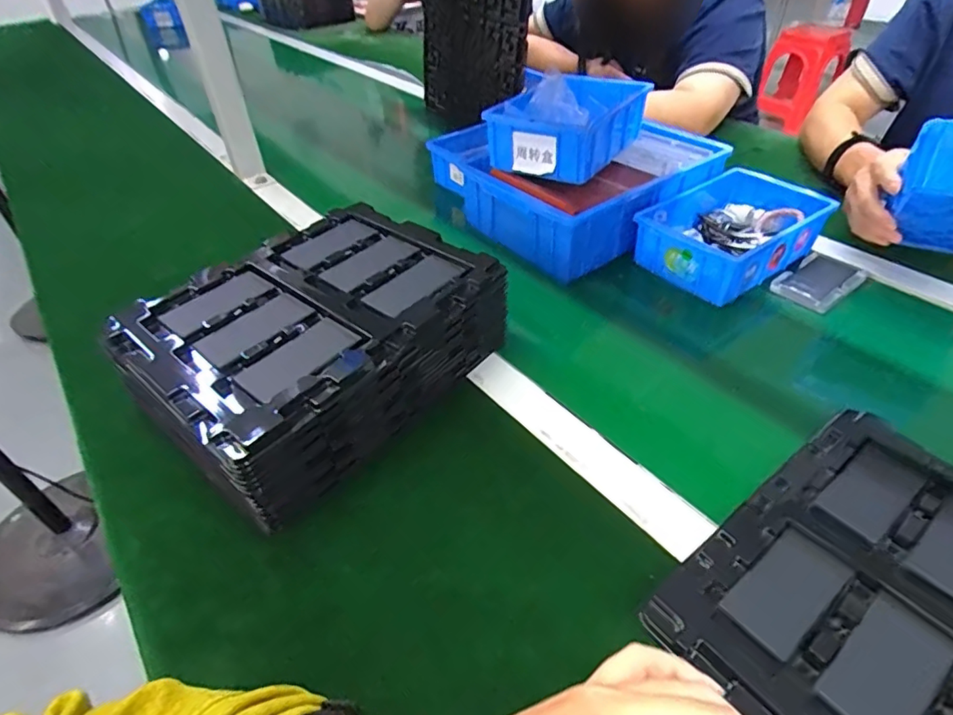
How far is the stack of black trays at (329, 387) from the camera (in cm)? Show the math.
Endpoints: (216, 487), (492, 257)
True span ~ 32.5 cm
Span in pixels = sqrt((492 - 216)**2 + (487 - 257)**2) = 359 px
Focal length ~ 540 px
Depth = focal length * true span / span in pixels = 540 * 32.5 / 359 = 48.9 cm
